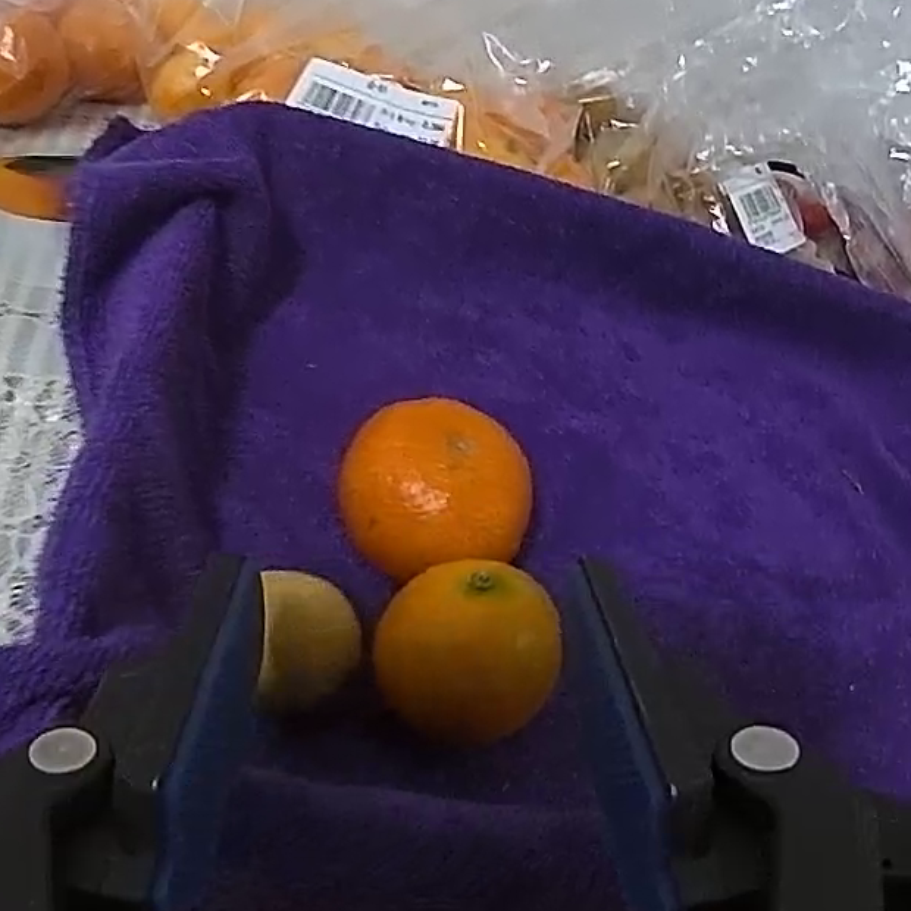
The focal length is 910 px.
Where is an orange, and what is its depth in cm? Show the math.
Position in the image: (429, 479)
Edge pixels: (339, 504), (527, 466)
Span in the image = sqrt((527 - 339)**2 + (504 - 466)**2) = 192 px
Actual span ~ 3.9 cm
Distance from the camera = focal length * actual span / span in the image = 910 * 3.9 / 192 = 18.5 cm
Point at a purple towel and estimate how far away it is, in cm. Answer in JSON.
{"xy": [805, 466], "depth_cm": 25.9}
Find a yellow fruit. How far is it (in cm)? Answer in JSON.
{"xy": [307, 617], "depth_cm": 14.8}
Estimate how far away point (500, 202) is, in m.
0.276
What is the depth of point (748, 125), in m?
0.340
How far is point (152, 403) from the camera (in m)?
0.160
